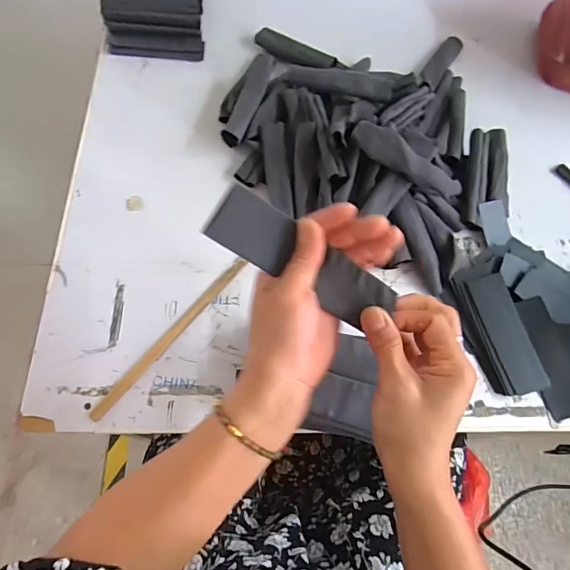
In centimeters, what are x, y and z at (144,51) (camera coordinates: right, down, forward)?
(-23.2, -38.5, 69.8)

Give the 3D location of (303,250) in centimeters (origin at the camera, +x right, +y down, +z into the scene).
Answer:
(1.4, -2.5, 30.5)

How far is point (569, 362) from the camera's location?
52.5 cm

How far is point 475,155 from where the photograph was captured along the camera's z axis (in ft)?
2.027

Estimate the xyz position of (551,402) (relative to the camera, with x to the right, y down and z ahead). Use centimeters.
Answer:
(33.0, 14.5, 52.4)

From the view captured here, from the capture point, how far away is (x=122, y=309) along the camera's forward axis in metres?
0.532

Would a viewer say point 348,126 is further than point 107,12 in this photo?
No

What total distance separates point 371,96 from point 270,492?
24.97 inches

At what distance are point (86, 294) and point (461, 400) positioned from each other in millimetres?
449

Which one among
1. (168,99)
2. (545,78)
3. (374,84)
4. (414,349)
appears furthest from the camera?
(545,78)

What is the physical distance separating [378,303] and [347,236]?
0.056 m

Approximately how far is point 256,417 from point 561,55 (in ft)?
2.516

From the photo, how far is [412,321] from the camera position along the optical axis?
0.313 metres

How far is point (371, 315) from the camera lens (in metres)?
0.313

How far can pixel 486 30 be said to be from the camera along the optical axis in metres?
0.769

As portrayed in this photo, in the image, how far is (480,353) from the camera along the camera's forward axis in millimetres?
535

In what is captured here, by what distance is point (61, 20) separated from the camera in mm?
2109

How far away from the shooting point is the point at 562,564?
3.766 ft

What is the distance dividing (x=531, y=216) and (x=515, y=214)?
22 mm

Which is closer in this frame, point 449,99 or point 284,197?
point 284,197

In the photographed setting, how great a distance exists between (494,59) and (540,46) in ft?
0.270

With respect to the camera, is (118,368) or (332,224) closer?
(332,224)

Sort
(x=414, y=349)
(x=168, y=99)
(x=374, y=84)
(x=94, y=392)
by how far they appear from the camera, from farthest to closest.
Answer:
(x=168, y=99) > (x=374, y=84) > (x=94, y=392) > (x=414, y=349)
